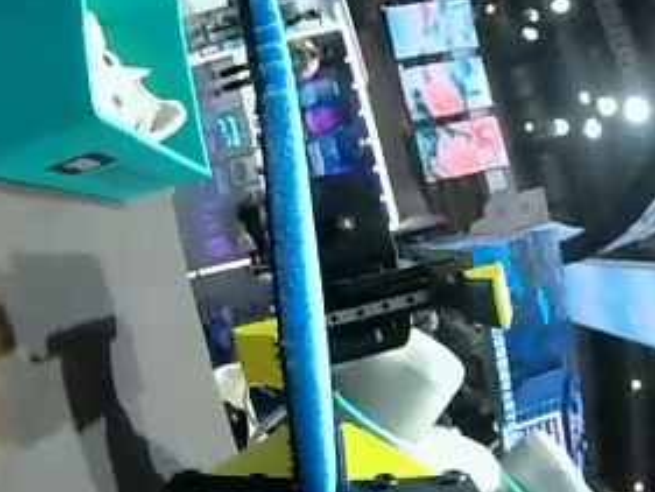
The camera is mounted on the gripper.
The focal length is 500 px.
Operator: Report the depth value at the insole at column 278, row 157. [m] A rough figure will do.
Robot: 0.09
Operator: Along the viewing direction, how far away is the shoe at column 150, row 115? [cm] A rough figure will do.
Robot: 52
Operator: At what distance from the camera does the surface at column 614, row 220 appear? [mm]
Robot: 4775
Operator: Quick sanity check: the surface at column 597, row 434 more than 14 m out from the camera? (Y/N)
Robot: N.
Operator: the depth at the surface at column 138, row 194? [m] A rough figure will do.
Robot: 0.64
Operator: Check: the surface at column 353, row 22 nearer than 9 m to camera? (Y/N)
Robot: Y.
